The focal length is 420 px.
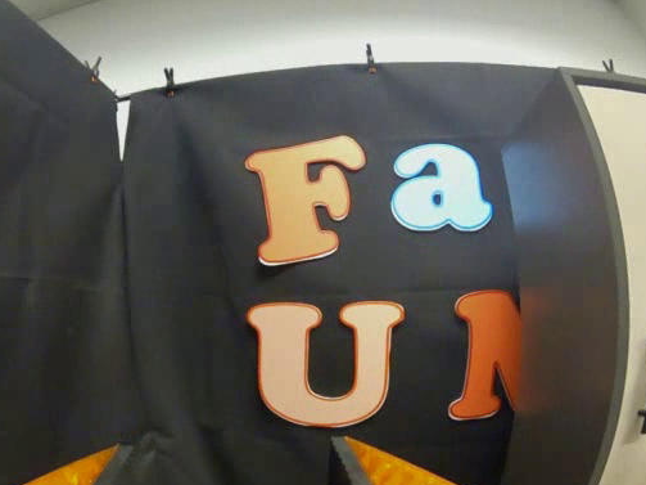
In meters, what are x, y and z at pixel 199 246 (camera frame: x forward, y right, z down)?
(0.912, -0.282, 0.009)

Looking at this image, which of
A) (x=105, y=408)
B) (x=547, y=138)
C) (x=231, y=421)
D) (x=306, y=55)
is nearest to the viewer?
(x=547, y=138)

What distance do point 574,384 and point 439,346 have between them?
0.36 m

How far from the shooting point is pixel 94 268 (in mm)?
755

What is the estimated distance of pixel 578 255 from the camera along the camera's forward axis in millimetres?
454

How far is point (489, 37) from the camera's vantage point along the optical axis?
52.56 inches

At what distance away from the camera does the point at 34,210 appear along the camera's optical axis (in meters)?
0.59

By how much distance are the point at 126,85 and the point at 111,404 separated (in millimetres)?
1119

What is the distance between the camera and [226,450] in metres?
0.77

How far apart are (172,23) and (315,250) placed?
1.30 m

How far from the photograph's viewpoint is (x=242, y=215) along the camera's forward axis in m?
0.91

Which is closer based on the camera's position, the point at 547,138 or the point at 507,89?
the point at 547,138

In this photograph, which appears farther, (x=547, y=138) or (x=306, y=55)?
(x=306, y=55)

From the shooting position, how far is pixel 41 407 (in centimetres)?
50.2

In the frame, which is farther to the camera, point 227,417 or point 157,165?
point 157,165

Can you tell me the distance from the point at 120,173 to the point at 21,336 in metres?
0.58

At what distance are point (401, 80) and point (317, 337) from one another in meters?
0.74

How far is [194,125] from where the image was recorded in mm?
997

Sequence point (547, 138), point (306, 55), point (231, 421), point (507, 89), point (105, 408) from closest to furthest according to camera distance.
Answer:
point (547, 138)
point (105, 408)
point (231, 421)
point (507, 89)
point (306, 55)

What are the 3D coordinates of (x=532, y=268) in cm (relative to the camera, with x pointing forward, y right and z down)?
(61.9, 35.1, 4.2)

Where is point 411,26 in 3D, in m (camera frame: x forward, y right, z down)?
(1.334, 0.379, -0.910)

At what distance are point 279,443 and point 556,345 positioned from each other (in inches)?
22.96

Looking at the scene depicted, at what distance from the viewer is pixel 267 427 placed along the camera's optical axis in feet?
2.54
